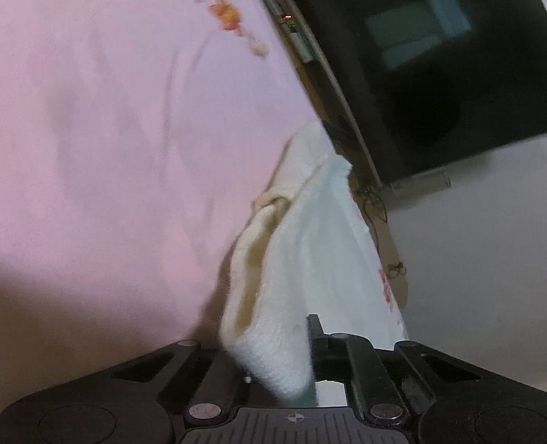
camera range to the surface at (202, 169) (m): 0.13
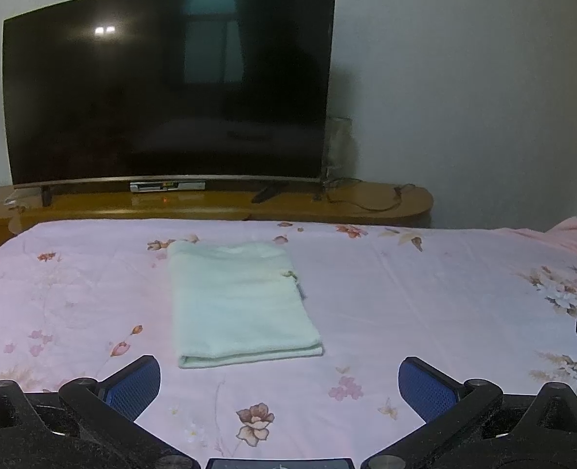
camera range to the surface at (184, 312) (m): 0.46
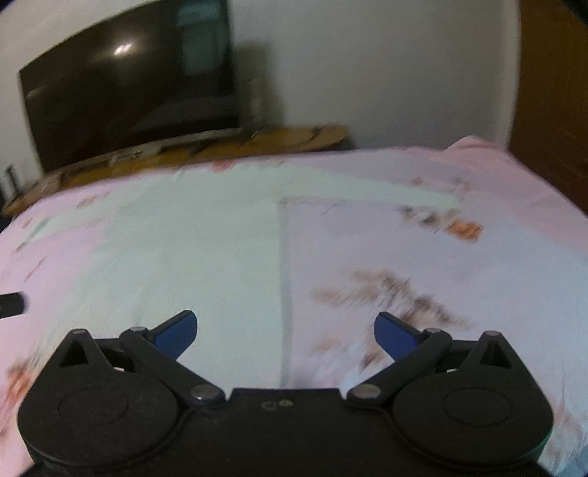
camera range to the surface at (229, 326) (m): 0.29
